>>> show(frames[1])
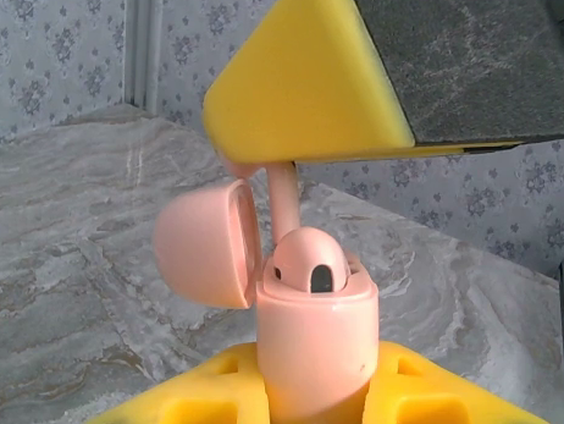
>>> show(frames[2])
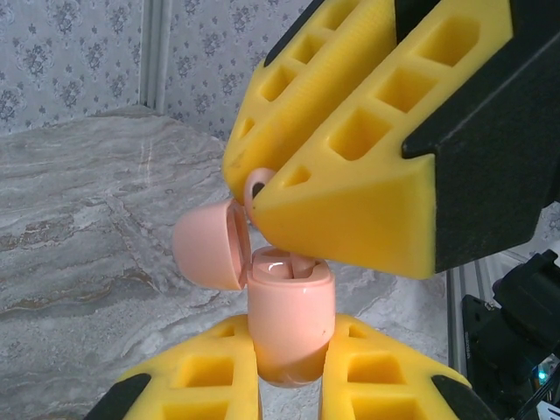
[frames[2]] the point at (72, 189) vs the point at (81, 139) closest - the point at (72, 189)
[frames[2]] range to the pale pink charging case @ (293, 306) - 71 mm
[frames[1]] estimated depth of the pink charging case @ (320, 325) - 71 mm
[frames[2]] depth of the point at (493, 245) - 68 mm
